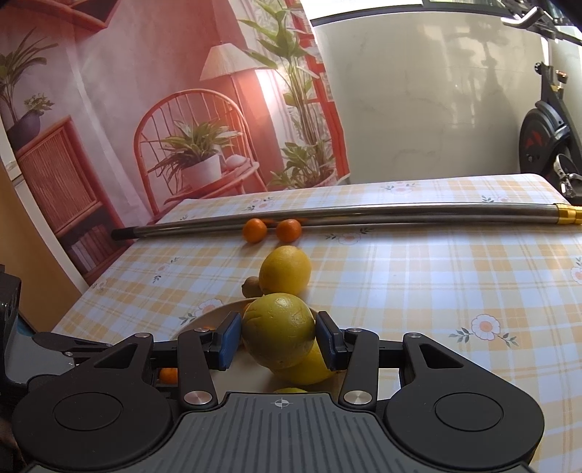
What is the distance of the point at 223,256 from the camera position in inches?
16.68

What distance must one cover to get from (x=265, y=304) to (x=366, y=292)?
178 mm

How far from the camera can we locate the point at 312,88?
0.999 meters

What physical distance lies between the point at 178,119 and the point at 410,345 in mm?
877

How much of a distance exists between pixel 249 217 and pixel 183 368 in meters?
0.392

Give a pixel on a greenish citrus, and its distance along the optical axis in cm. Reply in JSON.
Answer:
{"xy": [278, 329], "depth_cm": 12.4}

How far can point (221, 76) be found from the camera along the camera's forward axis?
0.765m

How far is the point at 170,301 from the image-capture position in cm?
37.0

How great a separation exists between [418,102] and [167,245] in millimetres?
1283

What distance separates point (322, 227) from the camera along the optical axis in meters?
0.404

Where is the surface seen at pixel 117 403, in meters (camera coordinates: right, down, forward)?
(-0.038, 0.035, 0.049)

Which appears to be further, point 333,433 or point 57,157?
point 57,157

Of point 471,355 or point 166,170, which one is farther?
point 166,170

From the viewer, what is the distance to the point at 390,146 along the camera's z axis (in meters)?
1.236

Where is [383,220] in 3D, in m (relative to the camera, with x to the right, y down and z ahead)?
(0.146, -0.047, 0.355)

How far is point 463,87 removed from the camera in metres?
0.899

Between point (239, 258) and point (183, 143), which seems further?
point (183, 143)

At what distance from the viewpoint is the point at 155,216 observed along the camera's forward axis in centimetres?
80.3
